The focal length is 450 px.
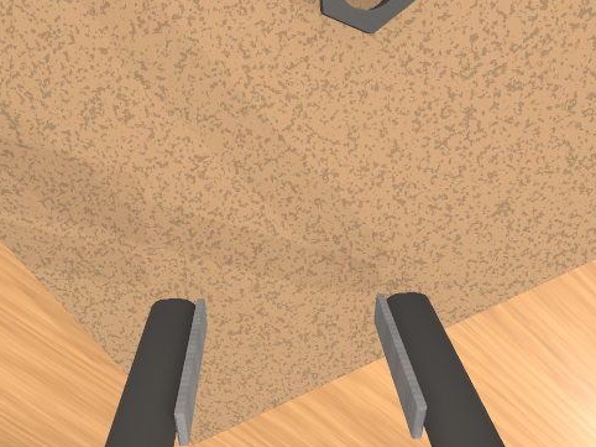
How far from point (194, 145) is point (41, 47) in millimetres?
42

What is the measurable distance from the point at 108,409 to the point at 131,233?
0.102 meters

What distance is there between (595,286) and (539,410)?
0.057 meters

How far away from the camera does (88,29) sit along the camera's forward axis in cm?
9.9

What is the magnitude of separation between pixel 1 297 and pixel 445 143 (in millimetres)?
162

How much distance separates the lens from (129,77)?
0.104 metres

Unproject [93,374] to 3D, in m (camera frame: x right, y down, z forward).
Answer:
(-0.082, 0.060, 0.177)

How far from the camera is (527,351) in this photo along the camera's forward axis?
174 millimetres

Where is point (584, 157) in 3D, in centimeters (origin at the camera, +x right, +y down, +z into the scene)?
(7.1, -1.7, 11.5)

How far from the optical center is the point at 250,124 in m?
0.109

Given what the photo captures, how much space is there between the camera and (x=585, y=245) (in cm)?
12.5

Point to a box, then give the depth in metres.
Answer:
(277, 118), 0.109 metres

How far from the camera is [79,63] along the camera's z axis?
102mm

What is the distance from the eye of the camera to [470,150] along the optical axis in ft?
0.372

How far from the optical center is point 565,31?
0.102 meters
